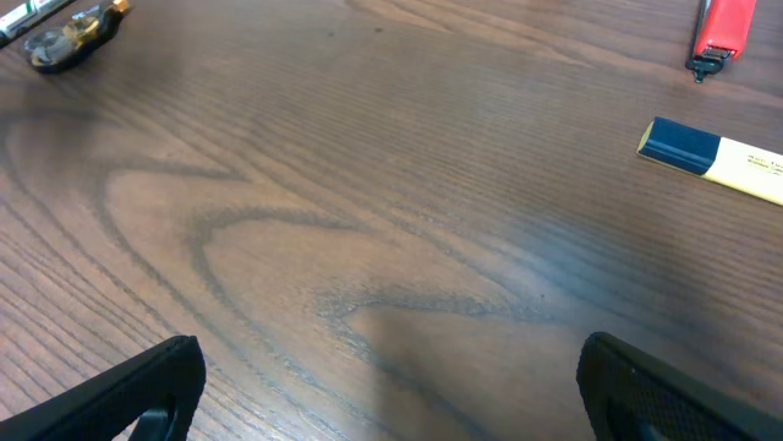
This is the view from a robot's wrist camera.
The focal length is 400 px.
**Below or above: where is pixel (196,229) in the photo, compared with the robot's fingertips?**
Above

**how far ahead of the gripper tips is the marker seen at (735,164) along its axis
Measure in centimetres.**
12.6 centimetres

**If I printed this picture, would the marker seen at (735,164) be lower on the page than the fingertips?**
No

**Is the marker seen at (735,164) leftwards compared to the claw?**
No

